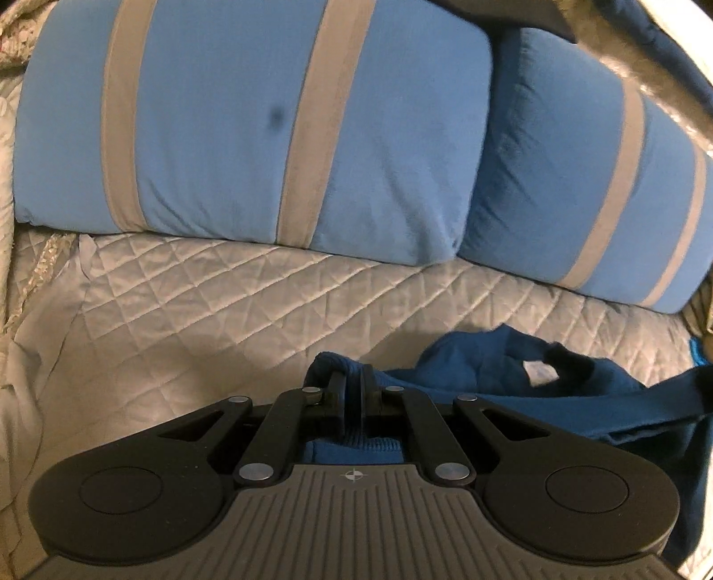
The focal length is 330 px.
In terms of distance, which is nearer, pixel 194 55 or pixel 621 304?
pixel 194 55

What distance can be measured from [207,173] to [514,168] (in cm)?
32.2

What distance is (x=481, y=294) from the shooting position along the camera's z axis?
0.384 meters

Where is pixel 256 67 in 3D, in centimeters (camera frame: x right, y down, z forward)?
(-8.6, -20.4, 22.8)

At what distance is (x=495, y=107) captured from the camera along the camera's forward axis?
0.974 ft

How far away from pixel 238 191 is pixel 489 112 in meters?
0.285

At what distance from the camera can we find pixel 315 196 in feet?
1.025

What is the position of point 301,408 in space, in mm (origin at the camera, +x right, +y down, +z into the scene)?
(-15, 31, 88)

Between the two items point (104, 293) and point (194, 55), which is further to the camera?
point (104, 293)

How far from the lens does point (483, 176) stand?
1.110ft

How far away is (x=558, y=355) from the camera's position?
32.6 cm

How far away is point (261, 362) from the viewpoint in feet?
0.957

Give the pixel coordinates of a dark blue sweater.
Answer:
[534,396]

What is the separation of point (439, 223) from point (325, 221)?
4.84 inches

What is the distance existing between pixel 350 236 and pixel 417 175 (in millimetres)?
98

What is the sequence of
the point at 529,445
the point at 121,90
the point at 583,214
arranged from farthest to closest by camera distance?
the point at 583,214, the point at 121,90, the point at 529,445

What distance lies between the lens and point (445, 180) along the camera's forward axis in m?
0.318

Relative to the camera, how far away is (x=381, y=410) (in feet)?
0.320

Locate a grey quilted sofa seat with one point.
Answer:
[222, 304]
